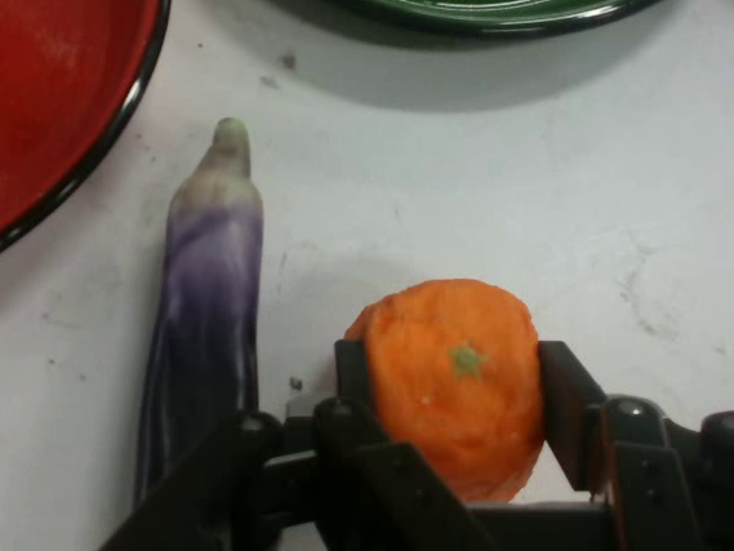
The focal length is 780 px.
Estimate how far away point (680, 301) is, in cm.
25.4
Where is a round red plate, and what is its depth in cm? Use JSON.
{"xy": [35, 34], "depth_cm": 27.6}
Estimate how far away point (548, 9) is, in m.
0.276
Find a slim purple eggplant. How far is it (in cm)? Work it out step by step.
Pixel: (201, 373)
Edges: (160, 307), (256, 320)
Span in the image = sqrt((256 - 160)**2 + (320 - 307)**2) = 97 px
Actual span ~ 2.7 cm
Depth = focal length * actual span / span in the image = 780 * 2.7 / 97 = 21.7 cm
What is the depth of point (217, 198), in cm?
23.0
